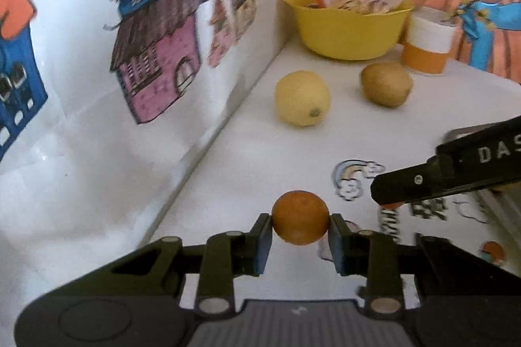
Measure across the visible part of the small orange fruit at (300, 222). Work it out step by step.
Physical size ≈ 3.0 cm
Edges: (299, 190), (302, 245)
Apparent size = √((302 − 299)² + (245 − 190)²) = 55 px
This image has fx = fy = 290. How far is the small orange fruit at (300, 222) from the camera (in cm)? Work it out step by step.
Distance = focal length × physical size / apparent size = 290 × 3.0 / 55 = 15.8 cm
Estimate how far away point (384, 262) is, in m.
0.081
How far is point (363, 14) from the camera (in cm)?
35.5
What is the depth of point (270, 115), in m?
0.315
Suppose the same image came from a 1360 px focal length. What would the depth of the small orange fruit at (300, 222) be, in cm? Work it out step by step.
Distance = focal length × physical size / apparent size = 1360 × 3.0 / 55 = 74.2 cm
